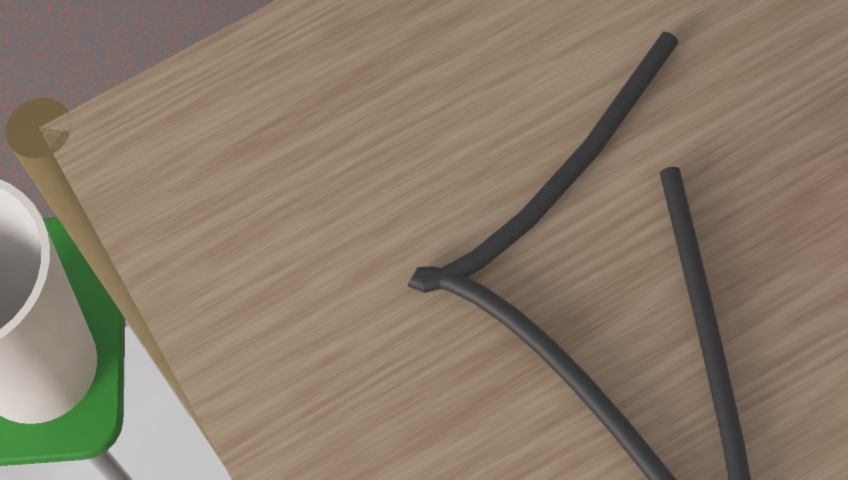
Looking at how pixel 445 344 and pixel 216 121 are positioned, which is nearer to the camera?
pixel 445 344

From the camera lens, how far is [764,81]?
520 mm

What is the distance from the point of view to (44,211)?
6.370 feet

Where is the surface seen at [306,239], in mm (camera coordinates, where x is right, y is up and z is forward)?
(-33, 0, 513)

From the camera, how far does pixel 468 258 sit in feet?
1.642

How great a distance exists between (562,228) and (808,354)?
0.245 feet

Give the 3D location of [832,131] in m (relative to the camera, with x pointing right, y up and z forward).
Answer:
(0.114, 0.030, 0.512)

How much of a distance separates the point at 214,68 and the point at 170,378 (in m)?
0.206

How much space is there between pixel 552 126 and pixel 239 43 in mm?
96

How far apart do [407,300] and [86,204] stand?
0.320 ft

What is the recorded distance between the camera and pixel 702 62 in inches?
20.63

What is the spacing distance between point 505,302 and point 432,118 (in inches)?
2.46

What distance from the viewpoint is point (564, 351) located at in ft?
1.604

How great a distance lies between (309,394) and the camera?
495 mm

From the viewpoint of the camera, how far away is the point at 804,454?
18.76 inches

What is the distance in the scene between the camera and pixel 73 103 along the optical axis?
1.990 meters

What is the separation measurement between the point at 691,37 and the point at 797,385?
0.108 m

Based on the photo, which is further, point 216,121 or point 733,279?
point 216,121

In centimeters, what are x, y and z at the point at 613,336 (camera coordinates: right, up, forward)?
(5.1, -2.6, 49.4)

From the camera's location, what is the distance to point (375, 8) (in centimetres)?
54.1
